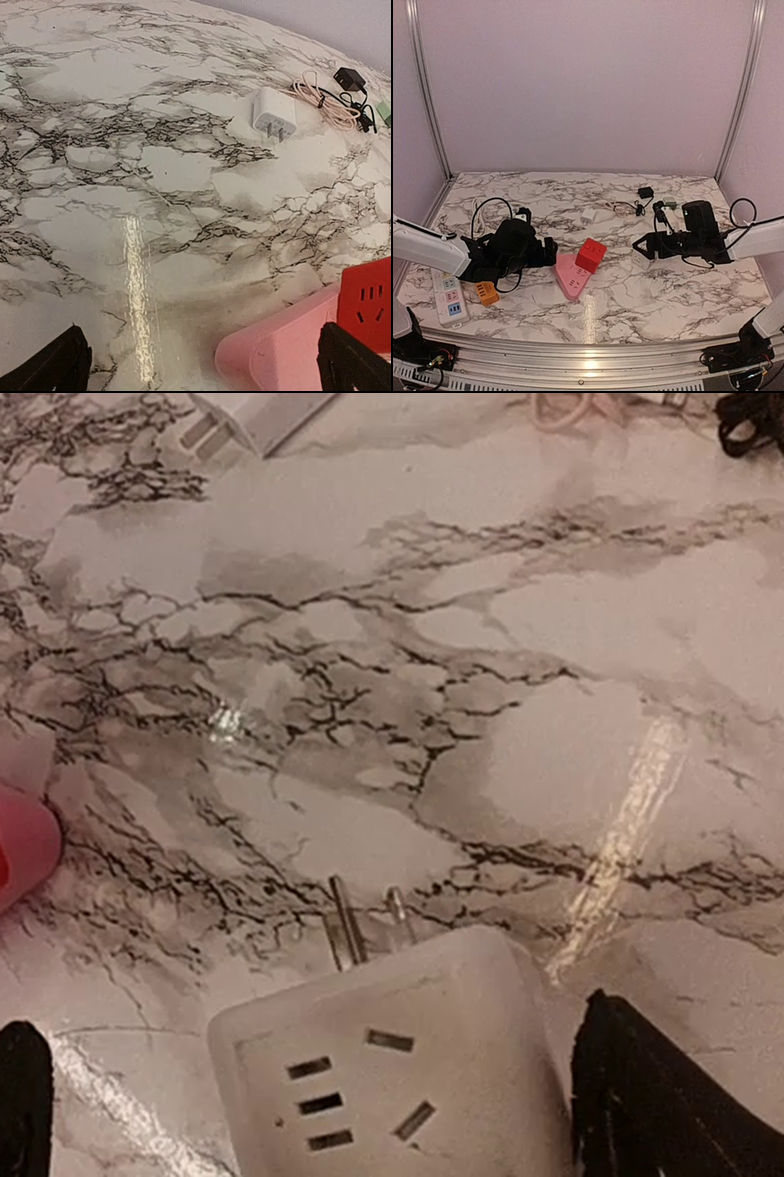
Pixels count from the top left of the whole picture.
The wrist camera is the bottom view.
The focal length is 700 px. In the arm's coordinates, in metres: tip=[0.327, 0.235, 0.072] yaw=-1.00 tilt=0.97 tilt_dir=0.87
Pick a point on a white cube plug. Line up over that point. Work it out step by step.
White cube plug: pixel (397, 1081)
Spot straight below the gripper: (314, 1061)
Error right in the picture ~ 0.012 m
Error up in the picture ~ -0.003 m
Picture right, in the arm's axes = (cos(yaw), sin(yaw)) = (cos(-1.00), sin(-1.00)) = (0.540, -0.841)
Picture up, in the arm's axes = (-sin(yaw), cos(yaw)) = (0.841, 0.540)
Move = error right * picture right + error up * picture up = 0.012 * (0.540, -0.841) + (-0.003) * (0.841, 0.540) = (0.004, -0.012) m
New position = tip + move = (0.327, 0.235) + (0.004, -0.012) = (0.331, 0.223) m
Length of the move = sqrt(0.004**2 + (-0.012)**2) = 0.013 m
Lined up already (within 0.02 m)? 0.013 < 0.02, so yes
